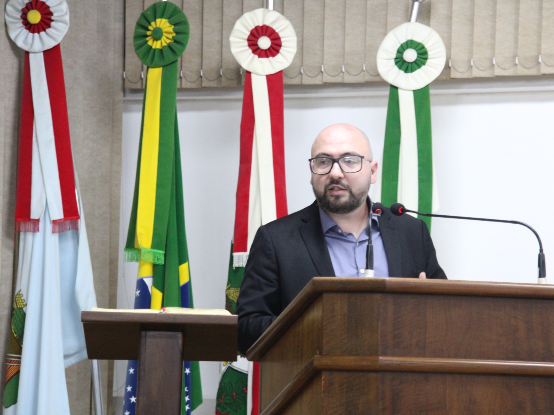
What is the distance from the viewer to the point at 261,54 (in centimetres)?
625

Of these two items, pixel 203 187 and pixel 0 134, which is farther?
pixel 203 187

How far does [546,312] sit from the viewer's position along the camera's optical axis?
2642 mm

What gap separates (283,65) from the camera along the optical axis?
246 inches

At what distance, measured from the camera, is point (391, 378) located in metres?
2.51

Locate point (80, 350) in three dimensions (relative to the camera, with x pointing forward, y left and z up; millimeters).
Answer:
(6017, 914, -668)

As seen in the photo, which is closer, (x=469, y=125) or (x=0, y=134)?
(x=0, y=134)

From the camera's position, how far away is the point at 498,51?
670 centimetres

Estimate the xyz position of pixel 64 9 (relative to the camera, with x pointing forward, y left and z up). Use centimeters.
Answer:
(595, 98, 91)

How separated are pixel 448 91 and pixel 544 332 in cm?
435

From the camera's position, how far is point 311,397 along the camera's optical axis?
2675 mm

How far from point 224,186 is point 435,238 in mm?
1243

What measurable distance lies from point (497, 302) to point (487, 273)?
4.13 m

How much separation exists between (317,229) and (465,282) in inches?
81.2

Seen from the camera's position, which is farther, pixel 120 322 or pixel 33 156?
pixel 33 156

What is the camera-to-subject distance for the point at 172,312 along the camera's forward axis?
292cm

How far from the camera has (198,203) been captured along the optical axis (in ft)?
23.8

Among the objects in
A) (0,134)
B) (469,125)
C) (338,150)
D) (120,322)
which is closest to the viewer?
(120,322)

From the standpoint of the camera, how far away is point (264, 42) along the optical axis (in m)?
6.18

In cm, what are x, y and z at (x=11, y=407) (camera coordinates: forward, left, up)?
(561, 116, -87)

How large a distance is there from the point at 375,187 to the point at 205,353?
123 inches

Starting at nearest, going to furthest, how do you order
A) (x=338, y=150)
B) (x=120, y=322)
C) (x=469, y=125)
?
(x=120, y=322) < (x=338, y=150) < (x=469, y=125)

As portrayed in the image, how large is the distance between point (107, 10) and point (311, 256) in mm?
3259
